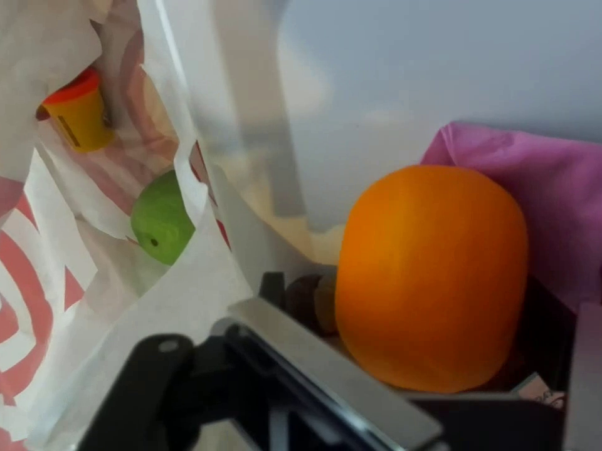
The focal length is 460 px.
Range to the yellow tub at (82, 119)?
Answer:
35.9 centimeters
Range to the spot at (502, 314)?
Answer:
13.0 centimeters
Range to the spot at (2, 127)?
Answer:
26.1 centimeters
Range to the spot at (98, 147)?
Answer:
38.0 centimeters
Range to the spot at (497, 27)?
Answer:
14.8 centimeters
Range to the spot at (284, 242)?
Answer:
22.5 centimeters
